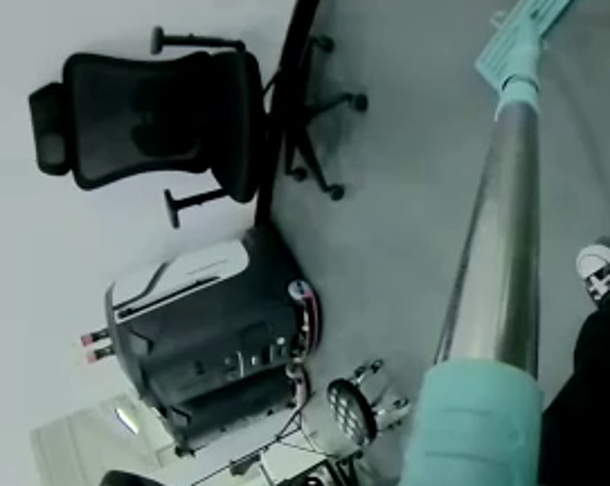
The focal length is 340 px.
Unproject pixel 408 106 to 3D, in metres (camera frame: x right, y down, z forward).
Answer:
(0.301, -0.447, 1.060)

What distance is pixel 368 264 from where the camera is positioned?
141.6 cm

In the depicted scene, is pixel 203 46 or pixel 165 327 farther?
pixel 165 327

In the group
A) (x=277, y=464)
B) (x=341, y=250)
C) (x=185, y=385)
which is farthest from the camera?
(x=277, y=464)

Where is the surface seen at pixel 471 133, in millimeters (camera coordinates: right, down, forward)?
(423, -314, 847)

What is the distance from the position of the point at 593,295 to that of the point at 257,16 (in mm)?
1643

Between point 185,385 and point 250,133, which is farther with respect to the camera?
point 185,385

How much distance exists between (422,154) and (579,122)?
511 millimetres

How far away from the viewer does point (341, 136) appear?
4.712 ft

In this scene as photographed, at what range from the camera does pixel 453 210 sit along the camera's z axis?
37.24 inches

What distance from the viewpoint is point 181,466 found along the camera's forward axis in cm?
248.9

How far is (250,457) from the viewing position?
2471 mm

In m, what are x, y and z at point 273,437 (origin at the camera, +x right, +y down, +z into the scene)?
(-0.341, 1.487, 2.569)

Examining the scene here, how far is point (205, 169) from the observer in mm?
1617

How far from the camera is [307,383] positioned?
7.989 feet

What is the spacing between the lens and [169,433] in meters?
2.134

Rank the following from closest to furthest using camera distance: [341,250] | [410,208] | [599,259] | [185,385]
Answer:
[599,259]
[410,208]
[341,250]
[185,385]

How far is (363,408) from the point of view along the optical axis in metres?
1.376

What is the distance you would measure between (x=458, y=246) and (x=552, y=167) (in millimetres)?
383

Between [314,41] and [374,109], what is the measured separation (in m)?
0.457

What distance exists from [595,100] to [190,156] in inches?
58.52

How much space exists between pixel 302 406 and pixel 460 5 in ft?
8.658

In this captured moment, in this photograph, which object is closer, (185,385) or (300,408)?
(185,385)
